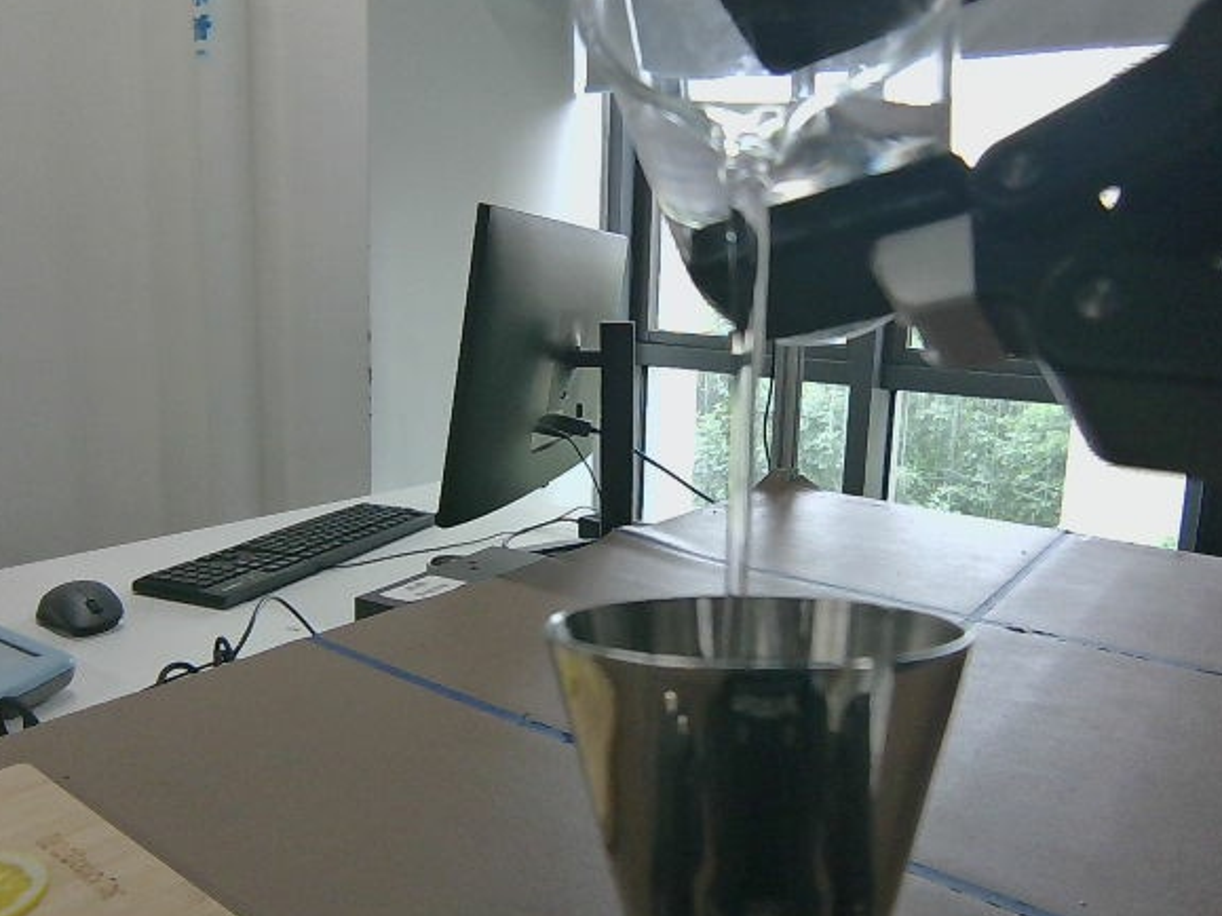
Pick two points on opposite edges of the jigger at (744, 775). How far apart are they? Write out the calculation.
Physical size ≈ 7.6 cm
Endpoints: (585, 775), (929, 775)
Apparent size = 929 - 585 = 344 px
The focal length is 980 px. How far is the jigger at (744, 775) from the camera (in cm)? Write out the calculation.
Depth = focal length × physical size / apparent size = 980 × 7.6 / 344 = 21.7 cm
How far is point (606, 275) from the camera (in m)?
1.255
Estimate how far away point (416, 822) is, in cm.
51.9
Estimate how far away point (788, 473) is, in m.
1.368
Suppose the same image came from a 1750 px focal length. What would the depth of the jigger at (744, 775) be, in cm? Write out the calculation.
Depth = focal length × physical size / apparent size = 1750 × 7.6 / 344 = 38.7 cm
